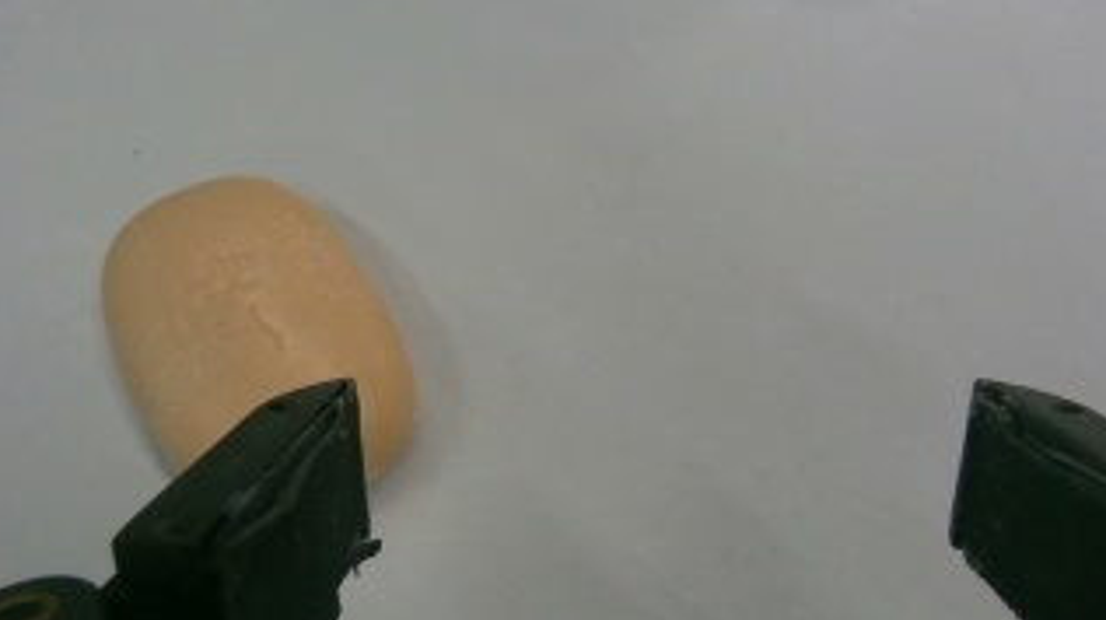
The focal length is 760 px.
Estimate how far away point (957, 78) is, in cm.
24.6
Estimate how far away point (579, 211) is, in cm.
21.6
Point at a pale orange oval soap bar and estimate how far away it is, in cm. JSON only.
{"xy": [246, 313], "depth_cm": 16.6}
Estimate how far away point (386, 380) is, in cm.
16.7
